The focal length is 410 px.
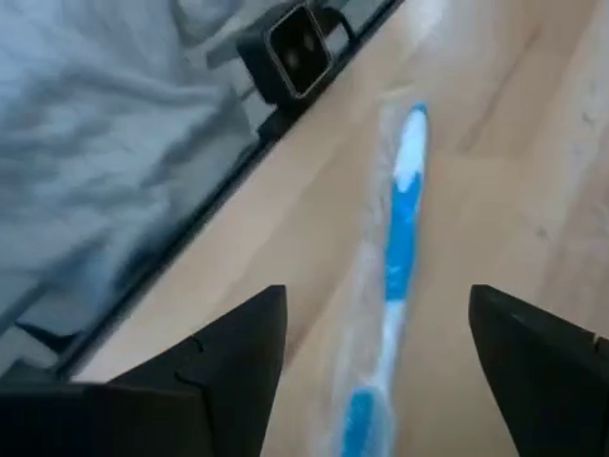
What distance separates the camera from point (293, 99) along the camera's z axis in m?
0.246

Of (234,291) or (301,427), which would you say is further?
(234,291)

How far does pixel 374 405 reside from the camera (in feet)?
0.401

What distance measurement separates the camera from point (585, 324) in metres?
0.115

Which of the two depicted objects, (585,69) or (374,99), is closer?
(585,69)

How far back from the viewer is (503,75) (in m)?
0.207

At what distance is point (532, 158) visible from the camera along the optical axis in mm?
163

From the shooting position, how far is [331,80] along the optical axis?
0.267 m

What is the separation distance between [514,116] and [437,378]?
129 mm

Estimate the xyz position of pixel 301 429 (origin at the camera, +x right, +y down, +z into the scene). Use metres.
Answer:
(-0.001, 0.064, 0.129)

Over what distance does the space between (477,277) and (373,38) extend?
0.214 m

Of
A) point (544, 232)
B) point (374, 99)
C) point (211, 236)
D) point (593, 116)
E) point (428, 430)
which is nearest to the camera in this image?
point (428, 430)

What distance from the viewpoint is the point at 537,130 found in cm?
17.2

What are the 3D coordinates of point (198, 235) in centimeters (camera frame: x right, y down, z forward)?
(-5.3, 0.4, 21.5)

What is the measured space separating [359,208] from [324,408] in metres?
0.086

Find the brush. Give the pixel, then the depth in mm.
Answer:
[400, 241], 158 mm

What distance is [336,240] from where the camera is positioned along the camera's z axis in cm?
17.6

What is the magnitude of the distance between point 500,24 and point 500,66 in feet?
0.157
